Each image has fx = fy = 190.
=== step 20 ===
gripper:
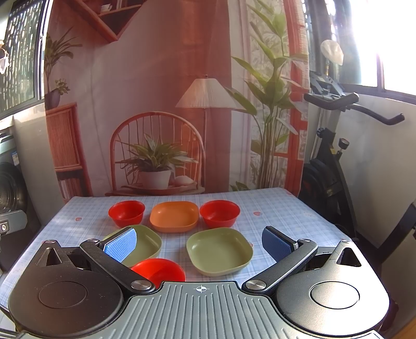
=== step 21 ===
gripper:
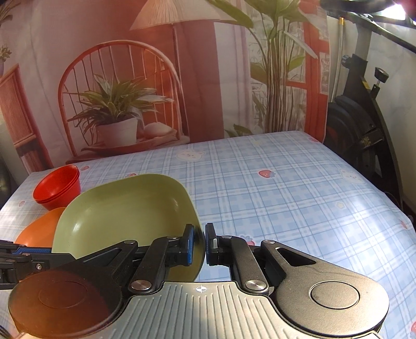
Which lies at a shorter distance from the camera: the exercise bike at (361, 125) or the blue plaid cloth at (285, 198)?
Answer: blue plaid cloth
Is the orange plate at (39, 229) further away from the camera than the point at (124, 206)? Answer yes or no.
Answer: yes
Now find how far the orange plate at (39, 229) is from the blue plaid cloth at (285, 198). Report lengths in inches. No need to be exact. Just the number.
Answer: 17
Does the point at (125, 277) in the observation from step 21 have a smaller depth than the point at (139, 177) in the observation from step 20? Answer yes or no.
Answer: yes
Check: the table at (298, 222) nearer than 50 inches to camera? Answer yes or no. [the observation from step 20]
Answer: yes
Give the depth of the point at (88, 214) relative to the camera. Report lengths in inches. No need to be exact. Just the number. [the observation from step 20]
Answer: 24
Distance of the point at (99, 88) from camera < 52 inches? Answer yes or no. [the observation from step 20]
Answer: yes
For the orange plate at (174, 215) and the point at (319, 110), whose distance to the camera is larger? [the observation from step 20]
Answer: point at (319, 110)
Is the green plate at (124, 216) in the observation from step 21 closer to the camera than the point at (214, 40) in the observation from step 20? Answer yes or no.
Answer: yes
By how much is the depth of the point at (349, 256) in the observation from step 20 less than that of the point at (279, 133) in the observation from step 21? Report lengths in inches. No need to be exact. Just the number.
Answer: 16
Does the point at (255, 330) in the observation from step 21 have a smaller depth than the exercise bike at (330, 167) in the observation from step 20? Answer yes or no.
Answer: yes
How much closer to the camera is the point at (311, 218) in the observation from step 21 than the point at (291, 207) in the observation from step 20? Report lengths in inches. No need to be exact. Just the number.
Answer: 15
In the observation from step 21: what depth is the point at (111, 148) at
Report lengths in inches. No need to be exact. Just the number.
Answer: 23
